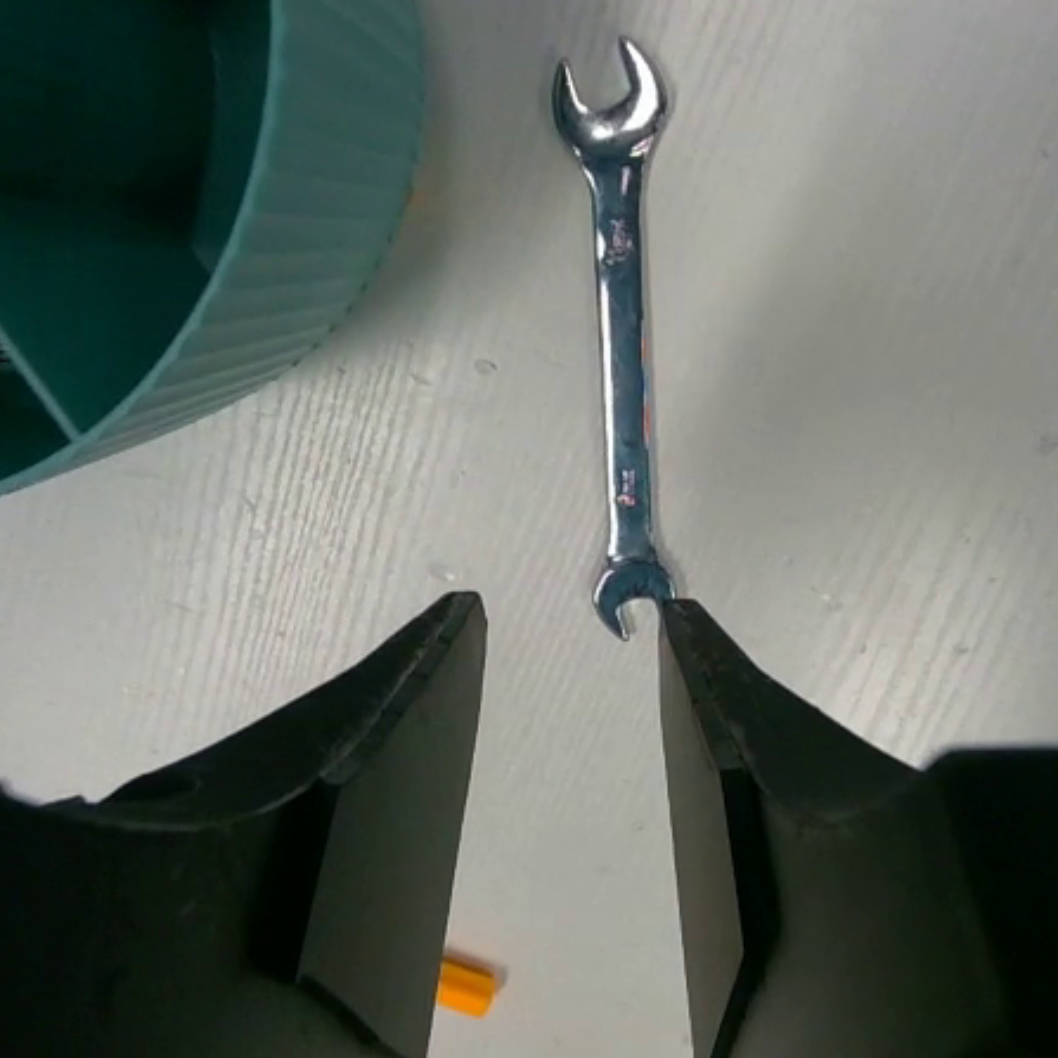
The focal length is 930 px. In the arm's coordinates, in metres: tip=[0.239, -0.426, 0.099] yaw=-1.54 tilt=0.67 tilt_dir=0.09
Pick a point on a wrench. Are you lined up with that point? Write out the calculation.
Wrench: at (609, 140)
Spot straight below the gripper: (595, 509)
Gap right in the image ≈ 0.004 m
Gap up in the image ≈ 0.083 m
Image right, in the arm's axes = (cos(yaw), sin(yaw)) = (cos(-1.54), sin(-1.54)) = (0.031, -1.000)
Image up, in the arm's axes = (-sin(yaw), cos(yaw)) = (1.000, 0.031)
Move = gap right × image right + gap up × image up = 0.004 × (0.031, -1.000) + 0.083 × (1.000, 0.031) = (0.083, -0.001) m
Goal = tip + move = (0.239, -0.426) + (0.083, -0.001) = (0.322, -0.427) m
Distance to move = √(0.083² + (-0.001)²) = 0.083 m
Lined up (within 0.02 m)? 0.083 ≥ 0.02, so no
